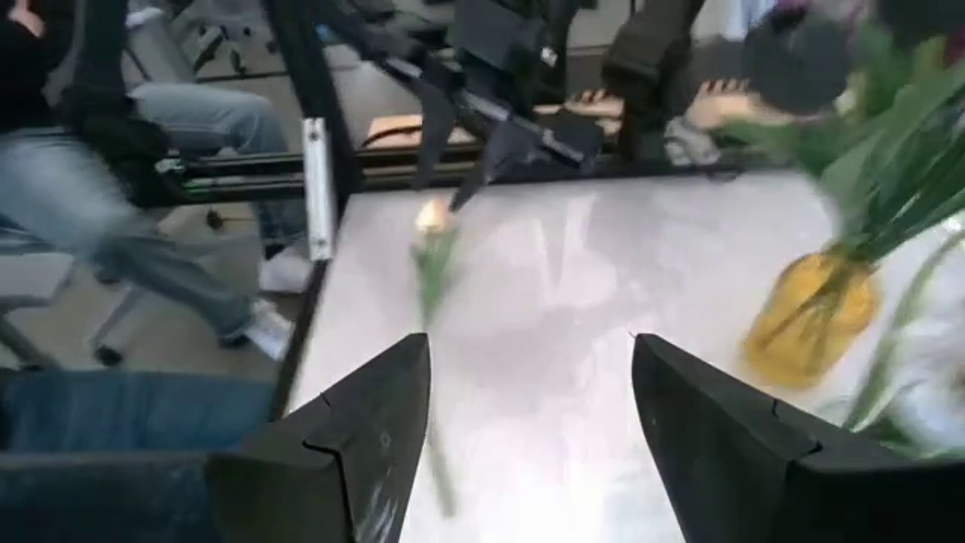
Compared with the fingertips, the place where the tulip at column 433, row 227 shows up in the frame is higher.
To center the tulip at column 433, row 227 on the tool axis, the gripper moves 7.2 cm left and 8.3 cm down.
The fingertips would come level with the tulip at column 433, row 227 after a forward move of 41.6 cm.
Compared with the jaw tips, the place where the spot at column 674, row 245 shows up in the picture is higher.
